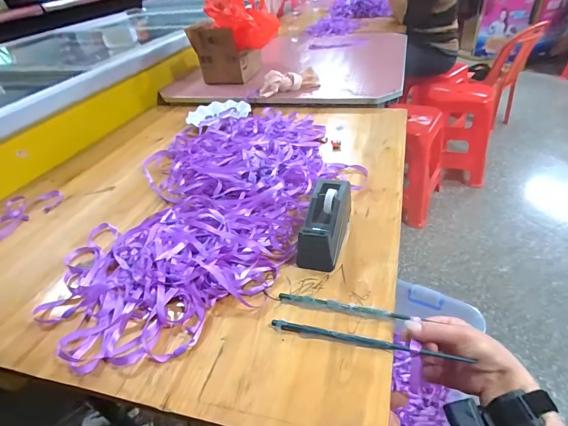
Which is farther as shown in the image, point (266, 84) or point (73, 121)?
point (266, 84)

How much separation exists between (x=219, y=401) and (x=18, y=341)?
0.307m

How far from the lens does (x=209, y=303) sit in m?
0.467

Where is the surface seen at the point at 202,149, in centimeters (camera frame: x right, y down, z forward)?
(-18.6, -14.8, 78.7)

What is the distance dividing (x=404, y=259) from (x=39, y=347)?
1.303 metres

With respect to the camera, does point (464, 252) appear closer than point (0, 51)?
Yes

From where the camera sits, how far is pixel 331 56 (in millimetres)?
1380

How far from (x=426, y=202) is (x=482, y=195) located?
40.1cm

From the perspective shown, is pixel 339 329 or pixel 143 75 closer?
pixel 339 329

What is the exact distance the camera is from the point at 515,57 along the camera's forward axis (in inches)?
77.11

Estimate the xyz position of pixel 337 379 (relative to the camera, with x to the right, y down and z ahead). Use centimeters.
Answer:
(6.0, 18.4, 36.5)

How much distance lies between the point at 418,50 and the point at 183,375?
1961 mm

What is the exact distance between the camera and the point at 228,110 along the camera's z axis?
1.040m

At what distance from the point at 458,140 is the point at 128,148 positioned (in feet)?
5.826

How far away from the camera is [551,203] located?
1.650 meters

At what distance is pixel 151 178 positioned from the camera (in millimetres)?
764

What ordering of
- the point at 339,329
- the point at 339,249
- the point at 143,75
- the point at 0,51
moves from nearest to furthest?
the point at 339,329, the point at 339,249, the point at 143,75, the point at 0,51

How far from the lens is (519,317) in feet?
3.720

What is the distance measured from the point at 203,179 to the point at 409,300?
73.1 centimetres

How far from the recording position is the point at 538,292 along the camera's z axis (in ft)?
3.880

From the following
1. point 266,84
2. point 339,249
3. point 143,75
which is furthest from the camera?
point 143,75

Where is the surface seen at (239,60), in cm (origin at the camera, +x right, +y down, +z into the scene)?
(-14.4, -50.4, 111.2)

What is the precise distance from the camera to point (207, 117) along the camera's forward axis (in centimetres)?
101.7
